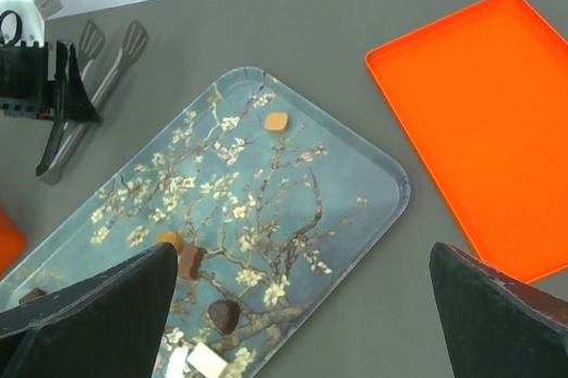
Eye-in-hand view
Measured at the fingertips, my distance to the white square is 30.6 cm.
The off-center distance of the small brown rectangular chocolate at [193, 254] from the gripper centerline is 12.5 cm left.
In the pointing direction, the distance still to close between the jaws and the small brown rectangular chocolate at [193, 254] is 16.6 cm.
